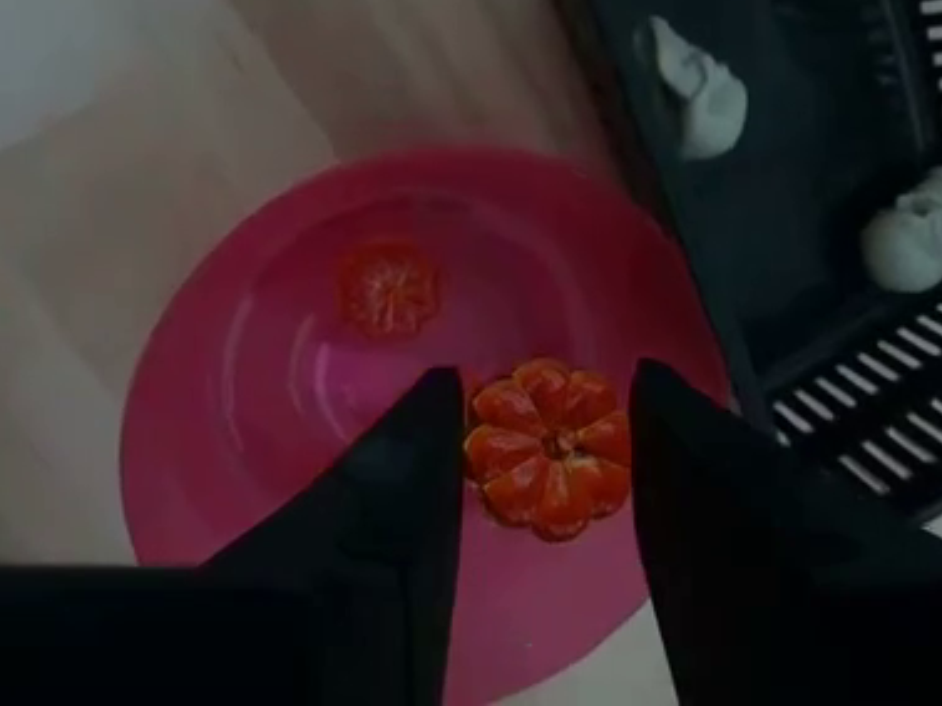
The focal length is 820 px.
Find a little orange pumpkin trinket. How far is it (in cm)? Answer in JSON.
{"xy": [548, 436], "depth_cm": 10.0}
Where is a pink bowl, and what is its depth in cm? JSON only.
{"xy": [262, 384], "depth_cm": 17.7}
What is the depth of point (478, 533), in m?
0.202
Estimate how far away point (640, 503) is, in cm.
9.6
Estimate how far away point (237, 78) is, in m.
0.171
